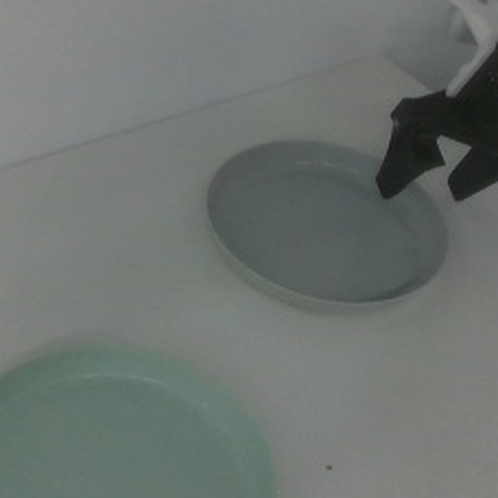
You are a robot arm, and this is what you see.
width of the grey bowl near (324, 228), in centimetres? 17.8 centimetres
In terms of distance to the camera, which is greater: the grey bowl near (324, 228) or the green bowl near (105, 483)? the grey bowl
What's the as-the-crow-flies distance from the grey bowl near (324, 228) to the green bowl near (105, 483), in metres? 0.273 metres
